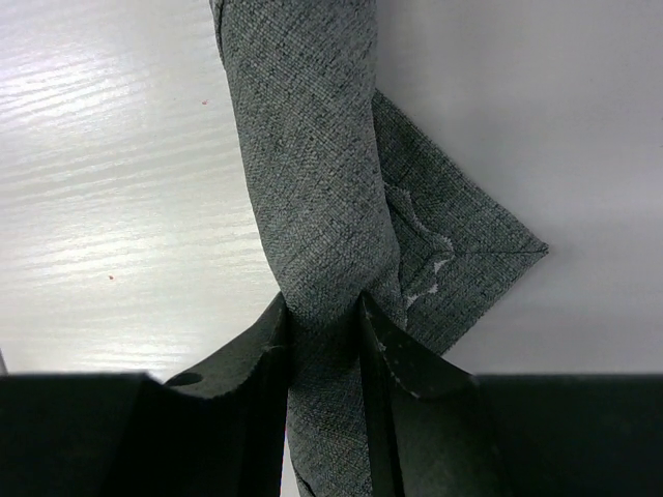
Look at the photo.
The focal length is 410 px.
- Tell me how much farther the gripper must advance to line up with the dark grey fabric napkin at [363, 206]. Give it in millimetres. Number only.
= 8
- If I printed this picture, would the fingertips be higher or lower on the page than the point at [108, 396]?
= higher
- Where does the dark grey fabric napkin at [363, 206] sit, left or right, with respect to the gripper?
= right
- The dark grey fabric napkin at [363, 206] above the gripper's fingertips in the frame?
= yes
